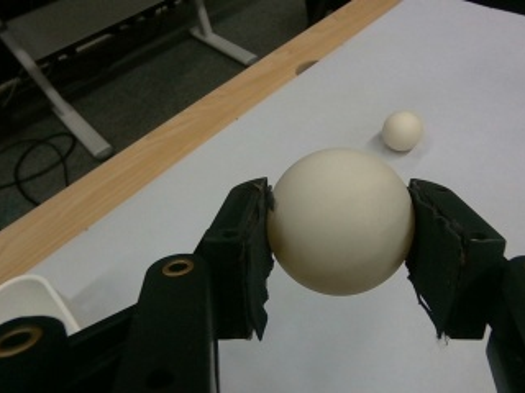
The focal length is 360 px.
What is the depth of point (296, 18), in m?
1.870
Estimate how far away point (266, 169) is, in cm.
37.2
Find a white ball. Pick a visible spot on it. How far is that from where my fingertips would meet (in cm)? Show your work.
Where the fingertips would meet: pixel (335, 220), depth ≈ 11.4 cm
White ball: pixel (402, 126), depth ≈ 34.4 cm
Ahead = object depth - fingertip depth = 34.4 - 11.4 = 23.0 cm
Right of the fingertips ≈ 8.5 cm
Down from the fingertips ≈ -7.5 cm
Total distance = √(ahead² + right² + down²) = √(23.0² + 8.5² + (-7.5)²) = 25.6 cm
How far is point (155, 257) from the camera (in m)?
0.318
